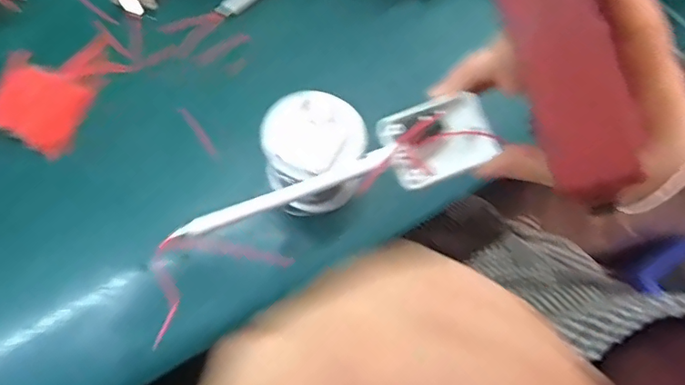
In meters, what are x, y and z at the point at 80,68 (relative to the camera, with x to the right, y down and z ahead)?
(-0.228, -0.108, 0.416)

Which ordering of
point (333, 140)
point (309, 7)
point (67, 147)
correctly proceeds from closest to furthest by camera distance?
1. point (333, 140)
2. point (67, 147)
3. point (309, 7)

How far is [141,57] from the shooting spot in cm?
43.5

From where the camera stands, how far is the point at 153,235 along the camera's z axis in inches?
17.83

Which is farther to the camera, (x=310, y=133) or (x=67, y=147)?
(x=67, y=147)

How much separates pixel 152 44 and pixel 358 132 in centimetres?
22.4

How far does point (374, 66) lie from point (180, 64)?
18.3cm

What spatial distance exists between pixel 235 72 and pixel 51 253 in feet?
0.754

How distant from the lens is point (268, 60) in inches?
18.46

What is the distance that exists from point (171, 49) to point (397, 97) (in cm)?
21.9

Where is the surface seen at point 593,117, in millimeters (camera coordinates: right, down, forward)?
(82, -26, 179)

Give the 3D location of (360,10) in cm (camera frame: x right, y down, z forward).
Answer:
(1.5, -17.3, 47.9)

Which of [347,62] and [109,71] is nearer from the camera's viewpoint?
[109,71]

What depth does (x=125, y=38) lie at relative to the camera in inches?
17.18

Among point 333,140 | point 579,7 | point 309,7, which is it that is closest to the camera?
point 579,7

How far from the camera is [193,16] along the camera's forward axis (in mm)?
455

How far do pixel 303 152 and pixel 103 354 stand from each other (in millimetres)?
200

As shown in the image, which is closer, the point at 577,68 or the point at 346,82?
the point at 577,68

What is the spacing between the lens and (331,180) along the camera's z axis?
9.86 inches

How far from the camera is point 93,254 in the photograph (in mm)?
439

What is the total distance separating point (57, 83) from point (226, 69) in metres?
0.145

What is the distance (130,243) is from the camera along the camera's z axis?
1.475 ft

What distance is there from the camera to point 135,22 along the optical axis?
443 millimetres
